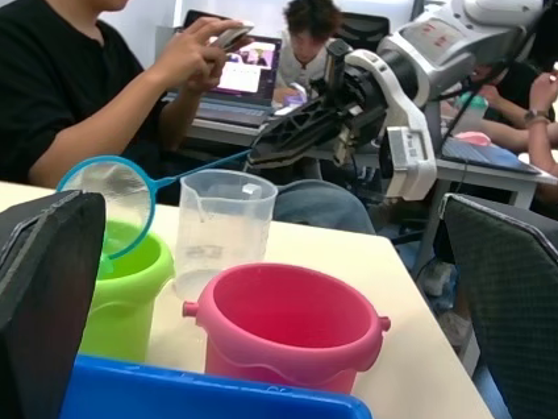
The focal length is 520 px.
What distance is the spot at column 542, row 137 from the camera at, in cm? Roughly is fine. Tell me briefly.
About 129 cm from the camera.
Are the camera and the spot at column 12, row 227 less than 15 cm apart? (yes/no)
Yes
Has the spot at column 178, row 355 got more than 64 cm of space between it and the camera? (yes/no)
No
